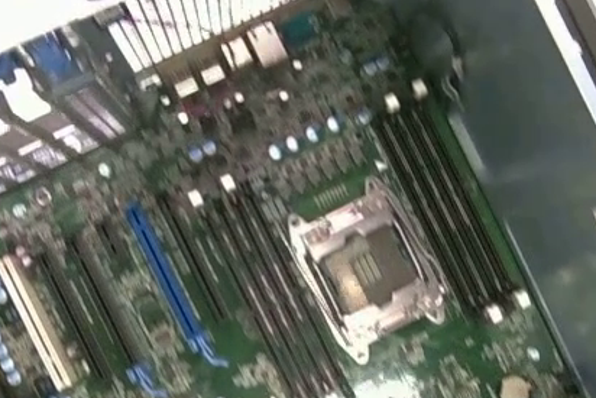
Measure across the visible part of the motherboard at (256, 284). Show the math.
True size ≈ 31.9 cm
Edges: (18, 390), (477, 188)
Apparent size = sqrt((477 - 18)^2 + (390 - 188)^2) = 501 px
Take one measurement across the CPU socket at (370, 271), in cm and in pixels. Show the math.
True size ≈ 8.5 cm
Edges: (337, 208), (399, 326)
Apparent size = sqrt((399 - 337)^2 + (326 - 208)^2) = 133 px
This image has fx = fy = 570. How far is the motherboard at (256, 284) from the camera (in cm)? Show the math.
Distance = focal length * true size / apparent size = 570 * 31.9 / 501 = 36.3 cm
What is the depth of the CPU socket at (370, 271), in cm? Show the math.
Distance = focal length * true size / apparent size = 570 * 8.5 / 133 = 36.4 cm
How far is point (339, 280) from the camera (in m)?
0.364
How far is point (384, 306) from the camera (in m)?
0.364
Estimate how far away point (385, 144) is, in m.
0.370
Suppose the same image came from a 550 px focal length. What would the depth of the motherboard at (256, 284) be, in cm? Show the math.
Distance = focal length * true size / apparent size = 550 * 31.9 / 501 = 35.0 cm
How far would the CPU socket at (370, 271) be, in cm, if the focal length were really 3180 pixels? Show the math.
Distance = focal length * true size / apparent size = 3180 * 8.5 / 133 = 203.2 cm
